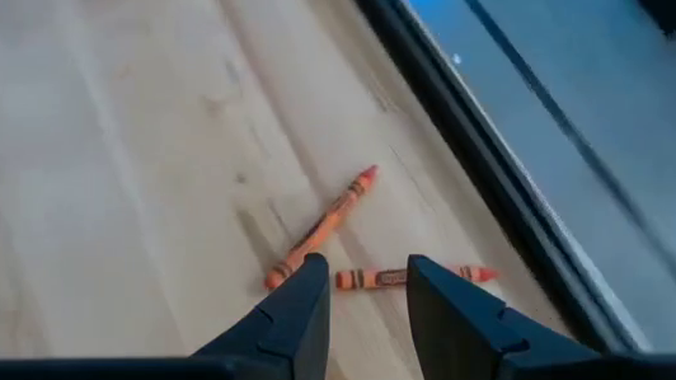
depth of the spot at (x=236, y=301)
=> 190 mm.
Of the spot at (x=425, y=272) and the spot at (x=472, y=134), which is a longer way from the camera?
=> The spot at (x=472, y=134).
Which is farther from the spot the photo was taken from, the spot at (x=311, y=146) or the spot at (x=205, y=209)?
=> The spot at (x=311, y=146).
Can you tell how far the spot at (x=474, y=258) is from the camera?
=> 233 mm.
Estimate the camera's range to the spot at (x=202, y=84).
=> 237 mm.
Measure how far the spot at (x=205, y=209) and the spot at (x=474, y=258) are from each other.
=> 150 mm.
